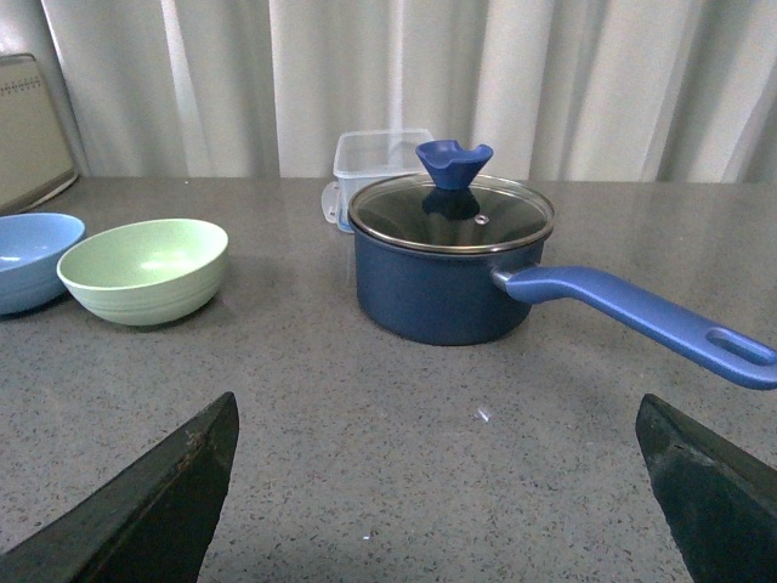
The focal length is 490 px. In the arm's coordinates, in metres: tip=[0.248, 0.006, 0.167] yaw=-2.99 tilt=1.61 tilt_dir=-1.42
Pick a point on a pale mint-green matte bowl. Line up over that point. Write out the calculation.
Pale mint-green matte bowl: at (139, 273)
Spot straight below the gripper: below the image
Error right in the image ≈ -0.256 m
Error up in the image ≈ 0.342 m
Image right, in the arm's axes = (cos(yaw), sin(yaw)) = (cos(-2.99), sin(-2.99)) = (-0.989, -0.151)
Image up, in the arm's axes = (-sin(yaw), cos(yaw)) = (0.151, -0.989)
Move = error right * image right + error up * image up = -0.256 * (-0.989, -0.151) + 0.342 * (0.151, -0.989) = (0.305, -0.300) m
Goal = tip + move = (0.248, 0.006) + (0.305, -0.300) = (0.553, -0.294) m
Length of the move = sqrt(0.305^2 + (-0.300)^2) = 0.428 m
Lined up before the move (within 0.02 m)? 0.428 >= 0.02, so no
